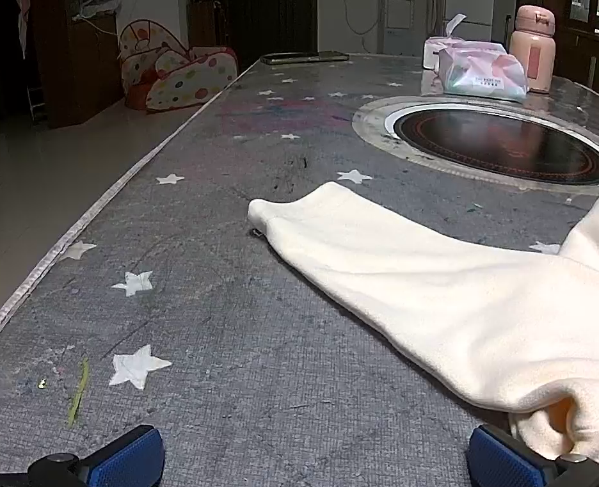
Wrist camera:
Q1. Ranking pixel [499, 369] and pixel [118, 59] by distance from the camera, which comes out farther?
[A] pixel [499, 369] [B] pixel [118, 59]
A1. B

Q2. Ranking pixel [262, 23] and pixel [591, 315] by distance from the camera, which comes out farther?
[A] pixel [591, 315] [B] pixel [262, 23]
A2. B

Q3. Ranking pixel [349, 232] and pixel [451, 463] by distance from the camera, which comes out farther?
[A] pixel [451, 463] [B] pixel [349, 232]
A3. B

